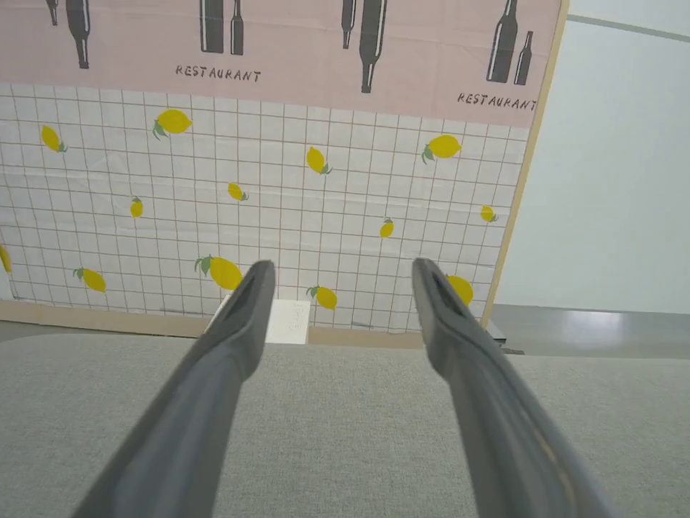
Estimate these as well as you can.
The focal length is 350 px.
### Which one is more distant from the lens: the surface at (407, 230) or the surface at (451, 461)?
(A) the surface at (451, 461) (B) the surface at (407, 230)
B

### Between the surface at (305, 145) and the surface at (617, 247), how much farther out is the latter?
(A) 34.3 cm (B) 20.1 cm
A

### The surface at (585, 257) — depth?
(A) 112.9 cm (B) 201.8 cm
A

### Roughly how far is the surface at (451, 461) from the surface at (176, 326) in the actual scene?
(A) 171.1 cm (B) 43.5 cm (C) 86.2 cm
C

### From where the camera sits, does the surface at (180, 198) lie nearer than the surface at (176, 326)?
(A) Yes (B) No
A

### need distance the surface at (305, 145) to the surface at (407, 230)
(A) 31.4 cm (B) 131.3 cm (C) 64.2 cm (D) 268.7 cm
A

